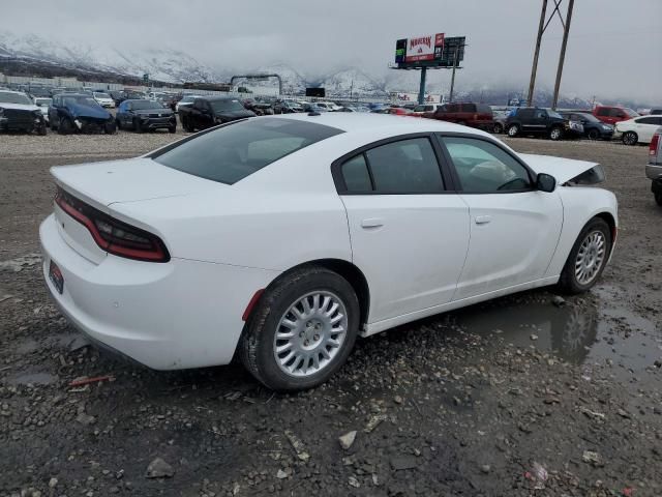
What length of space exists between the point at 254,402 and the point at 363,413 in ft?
1.94

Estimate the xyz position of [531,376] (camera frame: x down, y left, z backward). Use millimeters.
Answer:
(796, -1248, -3336)

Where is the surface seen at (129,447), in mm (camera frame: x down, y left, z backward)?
(935, 945, -2514)

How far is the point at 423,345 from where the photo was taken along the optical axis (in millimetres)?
3650

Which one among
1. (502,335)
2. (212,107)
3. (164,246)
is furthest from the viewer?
(212,107)

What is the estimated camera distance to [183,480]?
2.33 metres

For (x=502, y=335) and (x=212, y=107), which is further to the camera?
(x=212, y=107)

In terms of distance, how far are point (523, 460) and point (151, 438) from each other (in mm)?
1793

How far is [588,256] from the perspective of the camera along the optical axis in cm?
468

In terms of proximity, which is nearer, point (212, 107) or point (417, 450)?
point (417, 450)

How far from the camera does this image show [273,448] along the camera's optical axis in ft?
8.41

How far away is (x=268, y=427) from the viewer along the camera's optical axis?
2719 mm

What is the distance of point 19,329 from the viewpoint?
141 inches

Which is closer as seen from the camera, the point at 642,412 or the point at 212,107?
the point at 642,412

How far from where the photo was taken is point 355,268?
9.81 ft

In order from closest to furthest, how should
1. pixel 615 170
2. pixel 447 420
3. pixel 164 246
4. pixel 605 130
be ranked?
pixel 164 246
pixel 447 420
pixel 615 170
pixel 605 130

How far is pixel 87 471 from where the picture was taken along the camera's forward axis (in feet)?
7.69

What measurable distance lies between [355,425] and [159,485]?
987mm

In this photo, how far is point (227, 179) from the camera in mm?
2889

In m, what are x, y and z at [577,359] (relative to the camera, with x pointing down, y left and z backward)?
(0.75, -1.66, -3.60)

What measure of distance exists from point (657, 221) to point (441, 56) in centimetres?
7390

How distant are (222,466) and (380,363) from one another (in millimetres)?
1277

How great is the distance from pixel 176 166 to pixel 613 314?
3639 millimetres
